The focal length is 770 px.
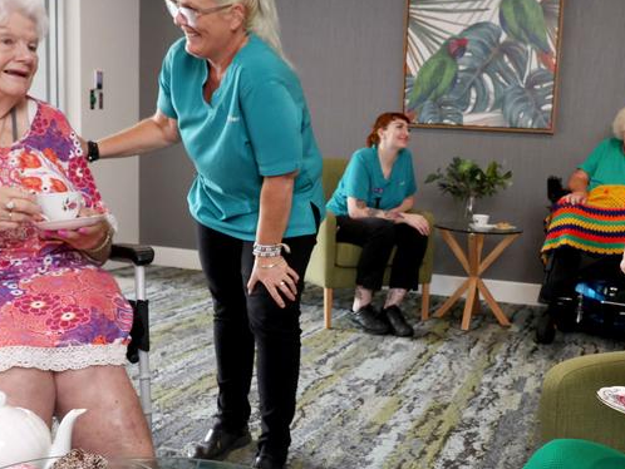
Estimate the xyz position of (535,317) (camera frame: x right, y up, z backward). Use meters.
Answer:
(1.34, -0.50, -4.45)

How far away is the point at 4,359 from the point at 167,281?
143 inches

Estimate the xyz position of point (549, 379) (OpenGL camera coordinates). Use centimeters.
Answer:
(41, -25, -127)

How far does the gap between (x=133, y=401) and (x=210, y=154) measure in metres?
0.71

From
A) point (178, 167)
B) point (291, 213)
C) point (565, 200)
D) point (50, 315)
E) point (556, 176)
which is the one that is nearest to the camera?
point (50, 315)

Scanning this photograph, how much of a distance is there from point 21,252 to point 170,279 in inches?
137

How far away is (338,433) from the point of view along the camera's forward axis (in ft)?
8.44

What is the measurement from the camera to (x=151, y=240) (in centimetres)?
598

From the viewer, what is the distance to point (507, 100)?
485 centimetres

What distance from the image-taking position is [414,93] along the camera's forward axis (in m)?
5.10

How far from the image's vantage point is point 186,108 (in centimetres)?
213

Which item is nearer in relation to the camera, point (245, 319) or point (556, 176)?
point (245, 319)

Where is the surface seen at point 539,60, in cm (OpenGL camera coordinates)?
(142, 109, -476)

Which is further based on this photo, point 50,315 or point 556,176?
point 556,176

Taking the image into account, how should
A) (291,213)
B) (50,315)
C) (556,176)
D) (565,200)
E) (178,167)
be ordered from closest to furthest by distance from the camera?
1. (50,315)
2. (291,213)
3. (565,200)
4. (556,176)
5. (178,167)

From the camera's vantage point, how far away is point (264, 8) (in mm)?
2009

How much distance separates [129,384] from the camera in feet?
5.34

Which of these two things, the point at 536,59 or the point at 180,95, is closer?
the point at 180,95

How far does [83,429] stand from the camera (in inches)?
61.3

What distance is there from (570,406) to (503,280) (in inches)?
151

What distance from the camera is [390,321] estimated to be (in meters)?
4.02

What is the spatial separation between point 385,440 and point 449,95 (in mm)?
3032

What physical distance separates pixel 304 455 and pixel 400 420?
46 centimetres
